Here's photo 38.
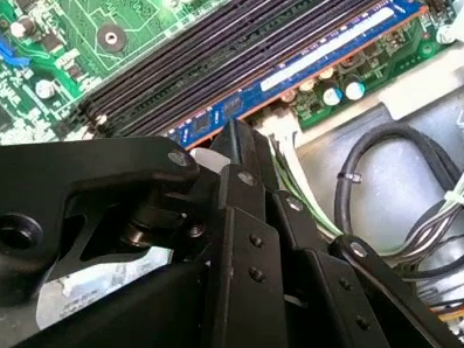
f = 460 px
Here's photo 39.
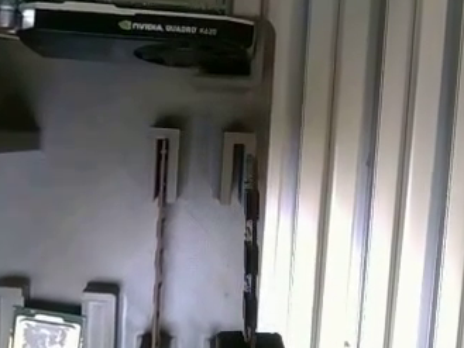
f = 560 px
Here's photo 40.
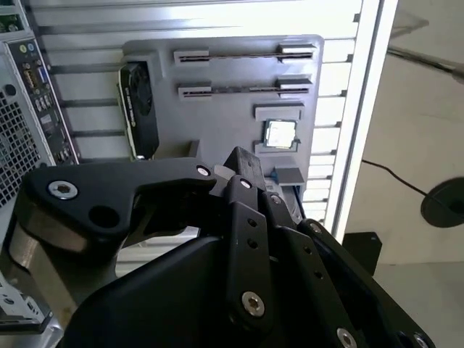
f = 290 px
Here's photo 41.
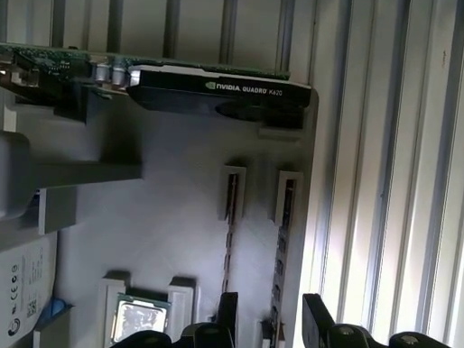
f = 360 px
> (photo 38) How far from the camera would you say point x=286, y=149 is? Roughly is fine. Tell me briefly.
Depth: 183 mm.
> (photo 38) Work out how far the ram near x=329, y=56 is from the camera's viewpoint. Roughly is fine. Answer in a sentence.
Its depth is about 167 mm.
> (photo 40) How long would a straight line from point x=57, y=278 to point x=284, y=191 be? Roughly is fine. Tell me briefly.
Around 311 mm, point to point.
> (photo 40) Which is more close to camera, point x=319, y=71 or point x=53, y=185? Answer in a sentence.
Point x=53, y=185 is nearer the lens.
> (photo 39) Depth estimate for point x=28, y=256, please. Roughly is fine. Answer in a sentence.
Its depth is about 282 mm.
